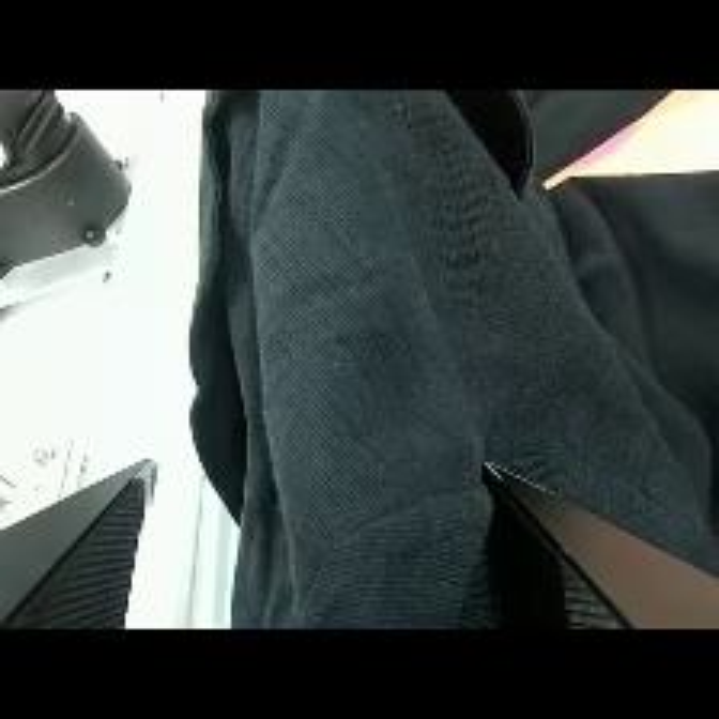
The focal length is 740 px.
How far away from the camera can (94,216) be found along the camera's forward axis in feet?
2.200

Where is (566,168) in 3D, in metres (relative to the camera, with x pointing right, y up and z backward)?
(0.177, 0.161, -0.512)

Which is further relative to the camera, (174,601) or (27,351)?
(27,351)

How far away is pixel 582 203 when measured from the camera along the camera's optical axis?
0.472m

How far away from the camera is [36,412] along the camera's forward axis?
0.571 meters

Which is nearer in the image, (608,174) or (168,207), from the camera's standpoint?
(608,174)

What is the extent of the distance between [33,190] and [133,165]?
14.7 centimetres

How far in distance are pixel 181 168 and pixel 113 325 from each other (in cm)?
20.2

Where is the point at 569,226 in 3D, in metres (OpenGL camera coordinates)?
(0.163, 0.110, -0.467)

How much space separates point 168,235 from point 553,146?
0.325m

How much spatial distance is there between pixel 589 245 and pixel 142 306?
342 millimetres

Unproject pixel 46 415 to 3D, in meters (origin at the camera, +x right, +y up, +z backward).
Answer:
(-0.204, -0.013, -0.565)

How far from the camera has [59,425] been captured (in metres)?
0.552

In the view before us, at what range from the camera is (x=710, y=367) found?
1.237ft

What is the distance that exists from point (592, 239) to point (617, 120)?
10.6cm

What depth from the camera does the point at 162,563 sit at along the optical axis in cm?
43.7

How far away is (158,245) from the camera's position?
64.4 cm

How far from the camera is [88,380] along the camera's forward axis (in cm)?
57.1

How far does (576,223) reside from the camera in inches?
18.34

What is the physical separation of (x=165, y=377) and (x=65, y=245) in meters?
0.225

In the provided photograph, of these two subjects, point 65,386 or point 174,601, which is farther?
point 65,386
